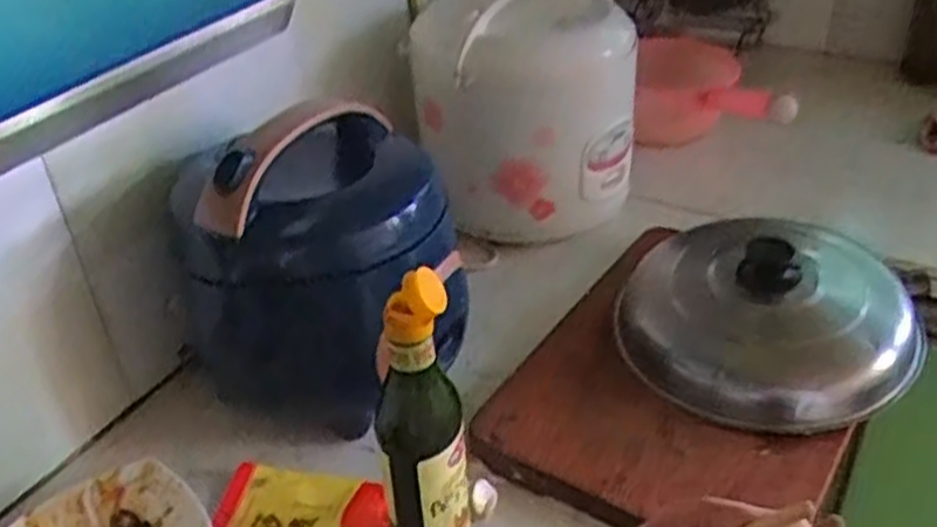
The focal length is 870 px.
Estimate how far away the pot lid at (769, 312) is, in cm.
79.4
